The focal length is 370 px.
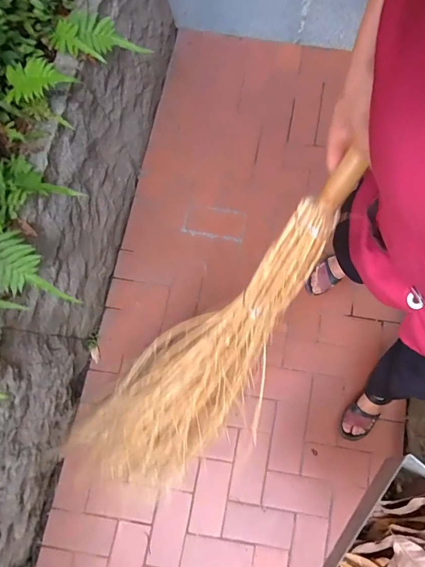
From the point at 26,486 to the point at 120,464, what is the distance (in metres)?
0.328

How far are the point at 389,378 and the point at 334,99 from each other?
0.983m

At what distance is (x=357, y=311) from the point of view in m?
1.138

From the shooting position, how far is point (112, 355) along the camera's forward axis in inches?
47.78

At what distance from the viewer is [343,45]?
1325 millimetres

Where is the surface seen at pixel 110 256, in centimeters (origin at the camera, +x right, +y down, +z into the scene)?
(-30.4, -8.4, 119.2)

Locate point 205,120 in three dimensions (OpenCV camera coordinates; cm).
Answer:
(-1.7, -57.9, 132.7)

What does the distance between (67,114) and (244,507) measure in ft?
3.631

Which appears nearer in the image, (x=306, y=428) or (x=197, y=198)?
(x=306, y=428)

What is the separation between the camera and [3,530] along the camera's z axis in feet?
3.011

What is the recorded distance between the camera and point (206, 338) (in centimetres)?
64.7

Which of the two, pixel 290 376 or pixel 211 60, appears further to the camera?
pixel 211 60

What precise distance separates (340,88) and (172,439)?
1257 millimetres

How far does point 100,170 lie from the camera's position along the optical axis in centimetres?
104.3

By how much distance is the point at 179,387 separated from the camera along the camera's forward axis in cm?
69.1

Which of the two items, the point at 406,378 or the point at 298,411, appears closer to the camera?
the point at 406,378

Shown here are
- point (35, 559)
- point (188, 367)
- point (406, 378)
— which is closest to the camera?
point (188, 367)

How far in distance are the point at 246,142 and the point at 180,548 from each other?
50.36 inches

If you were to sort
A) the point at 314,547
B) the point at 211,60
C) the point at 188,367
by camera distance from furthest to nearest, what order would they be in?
1. the point at 211,60
2. the point at 314,547
3. the point at 188,367

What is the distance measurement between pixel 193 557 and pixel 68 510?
369mm

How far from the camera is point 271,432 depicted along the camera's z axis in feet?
3.529

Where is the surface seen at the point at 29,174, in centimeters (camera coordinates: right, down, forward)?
(-37.1, -22.7, 82.8)

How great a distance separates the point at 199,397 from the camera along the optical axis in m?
0.655
